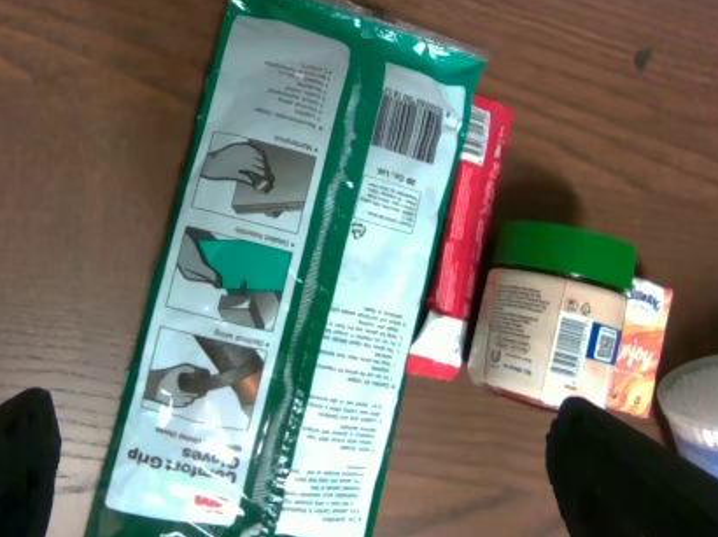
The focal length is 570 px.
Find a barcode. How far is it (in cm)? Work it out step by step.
Pixel: (408, 118)
Edges: (400, 152), (416, 100)
Apparent size = √((416 - 400)² + (152 - 100)²) = 54 px
Physical size ≈ 2.8 cm
Distance from the camera = focal length × physical size / apparent size = 570 × 2.8 / 54 = 29.6 cm
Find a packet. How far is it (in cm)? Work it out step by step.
Pixel: (265, 385)
Edges: (163, 255), (413, 321)
Apparent size = √((413 - 163)² + (321 - 255)²) = 259 px
Physical size ≈ 12.9 cm
Distance from the camera = focal length × physical size / apparent size = 570 × 12.9 / 259 = 28.4 cm
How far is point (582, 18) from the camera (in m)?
0.338
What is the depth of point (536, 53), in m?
0.329
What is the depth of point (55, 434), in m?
0.096
